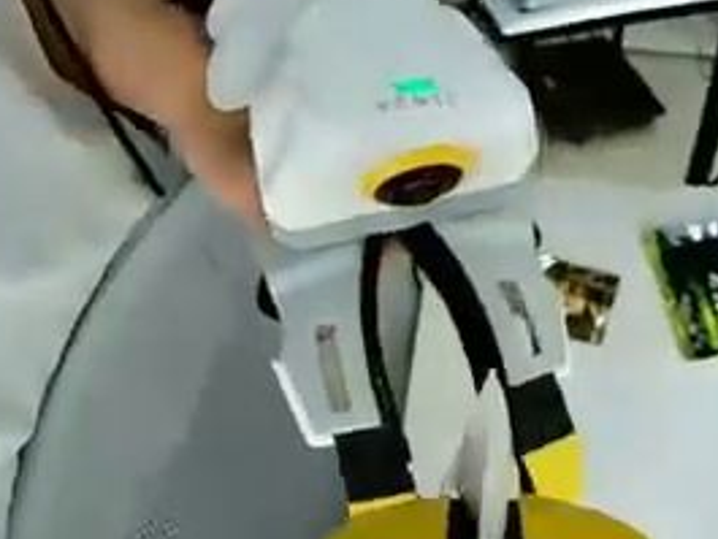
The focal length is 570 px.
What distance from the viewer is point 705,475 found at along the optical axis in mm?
285

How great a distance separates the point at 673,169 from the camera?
1.374 metres

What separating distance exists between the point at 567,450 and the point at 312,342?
86 millimetres

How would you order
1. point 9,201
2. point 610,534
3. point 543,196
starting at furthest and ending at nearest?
point 543,196 > point 9,201 > point 610,534

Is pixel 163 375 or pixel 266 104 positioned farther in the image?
pixel 163 375

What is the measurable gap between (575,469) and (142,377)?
205 mm

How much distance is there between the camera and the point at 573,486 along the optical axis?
0.165m

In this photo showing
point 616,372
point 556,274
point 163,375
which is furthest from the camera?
point 556,274

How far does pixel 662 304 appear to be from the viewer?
1.182 feet

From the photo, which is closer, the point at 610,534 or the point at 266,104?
the point at 610,534

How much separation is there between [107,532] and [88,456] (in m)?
0.040

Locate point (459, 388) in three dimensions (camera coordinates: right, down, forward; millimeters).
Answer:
(63, 78, 362)

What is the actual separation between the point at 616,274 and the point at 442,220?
261 millimetres

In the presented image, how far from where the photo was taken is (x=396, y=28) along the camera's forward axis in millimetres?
125

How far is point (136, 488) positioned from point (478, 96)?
24.8cm

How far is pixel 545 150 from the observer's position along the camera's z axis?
1513 millimetres

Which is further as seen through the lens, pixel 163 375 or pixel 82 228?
pixel 163 375

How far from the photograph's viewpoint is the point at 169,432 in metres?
0.281

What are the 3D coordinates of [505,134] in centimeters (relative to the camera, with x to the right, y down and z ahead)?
(3.3, -3.1, 12.5)

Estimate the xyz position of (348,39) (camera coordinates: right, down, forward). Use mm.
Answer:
(-4, -52, 123)

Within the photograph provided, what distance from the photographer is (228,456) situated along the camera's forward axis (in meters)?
0.307

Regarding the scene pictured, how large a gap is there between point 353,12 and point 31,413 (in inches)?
7.82

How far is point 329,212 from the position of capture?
0.144 metres
